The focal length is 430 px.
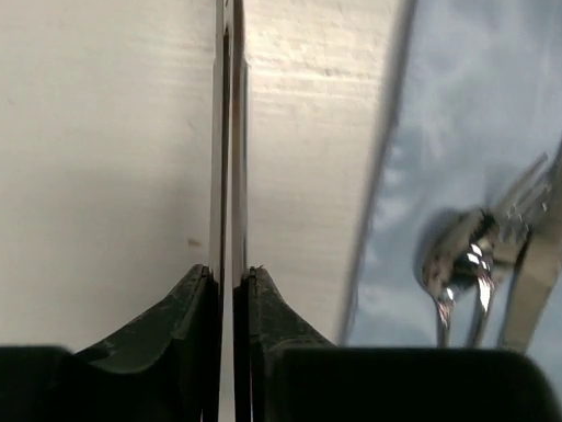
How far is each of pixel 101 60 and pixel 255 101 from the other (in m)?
0.07

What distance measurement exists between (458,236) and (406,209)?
25 millimetres

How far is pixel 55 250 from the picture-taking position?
19.8 centimetres

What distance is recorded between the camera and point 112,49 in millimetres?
186

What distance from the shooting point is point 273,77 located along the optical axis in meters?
0.20

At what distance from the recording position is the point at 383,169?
20.4cm

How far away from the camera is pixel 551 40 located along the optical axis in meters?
0.20

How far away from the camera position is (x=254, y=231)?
0.21m

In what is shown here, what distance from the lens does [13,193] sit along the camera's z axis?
0.628 feet

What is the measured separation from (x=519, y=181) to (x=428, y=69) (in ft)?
0.23

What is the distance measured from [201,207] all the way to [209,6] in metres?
0.09

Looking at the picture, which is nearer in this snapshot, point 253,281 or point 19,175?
point 253,281

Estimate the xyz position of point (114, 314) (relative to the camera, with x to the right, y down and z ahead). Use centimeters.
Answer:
(-8.3, 5.1, 20.7)

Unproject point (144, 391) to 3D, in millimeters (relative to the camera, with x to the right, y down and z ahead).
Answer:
(-17, 22, 51)

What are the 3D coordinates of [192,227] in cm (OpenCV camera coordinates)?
(-4.3, 0.8, 20.3)

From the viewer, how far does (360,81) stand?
200 mm

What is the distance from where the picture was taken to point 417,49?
19.7 centimetres

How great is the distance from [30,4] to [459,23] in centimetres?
18.6

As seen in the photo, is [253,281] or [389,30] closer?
[253,281]

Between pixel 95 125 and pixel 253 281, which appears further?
pixel 95 125

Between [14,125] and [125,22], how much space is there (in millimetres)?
68
